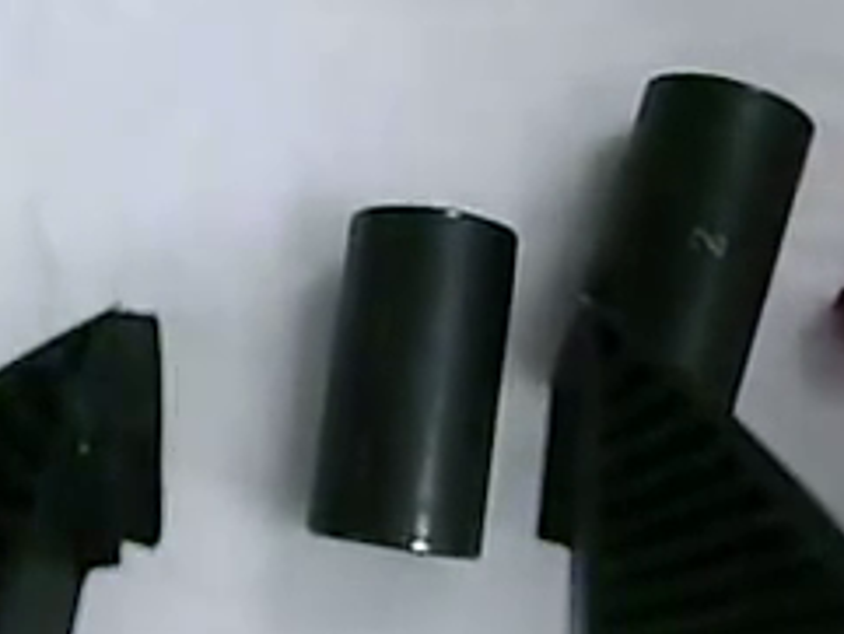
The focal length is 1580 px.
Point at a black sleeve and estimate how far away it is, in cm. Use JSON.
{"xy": [411, 380], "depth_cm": 15.6}
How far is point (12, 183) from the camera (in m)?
0.18
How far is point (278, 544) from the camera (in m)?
0.17
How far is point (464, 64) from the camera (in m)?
0.18
